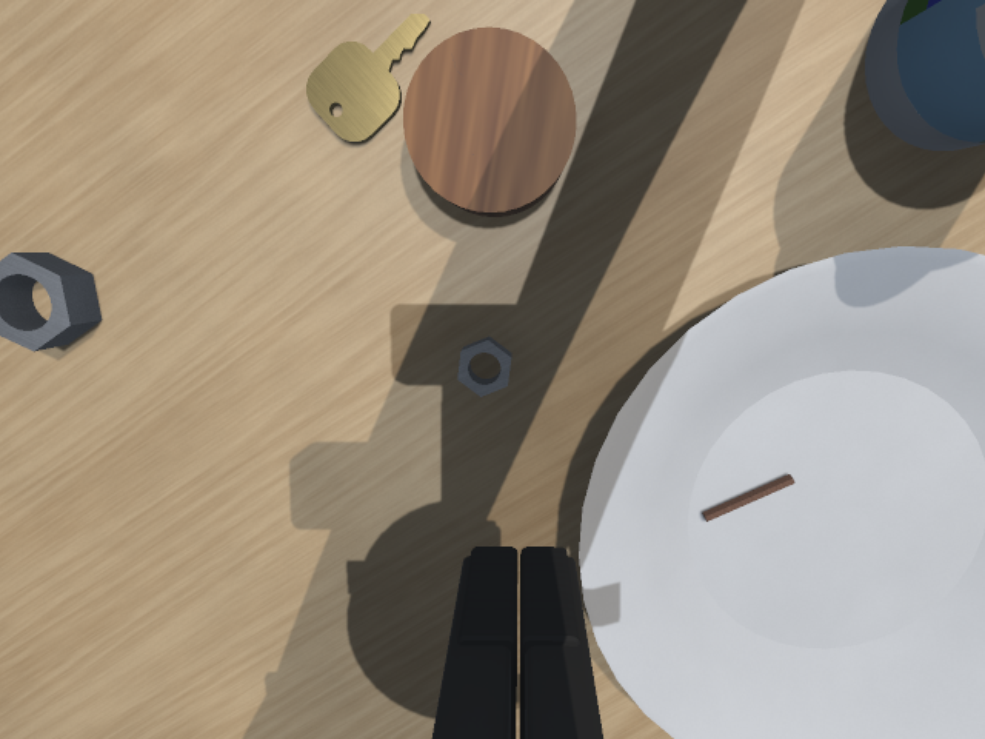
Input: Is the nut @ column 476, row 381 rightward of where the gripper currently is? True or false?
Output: False.
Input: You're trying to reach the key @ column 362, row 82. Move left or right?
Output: Left.
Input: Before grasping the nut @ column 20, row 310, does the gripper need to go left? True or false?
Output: True.
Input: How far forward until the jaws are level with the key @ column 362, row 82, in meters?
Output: About 0.076 m.
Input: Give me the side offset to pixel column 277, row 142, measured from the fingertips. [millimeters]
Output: Left: 74 mm.
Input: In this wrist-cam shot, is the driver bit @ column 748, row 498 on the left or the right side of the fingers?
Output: Right.
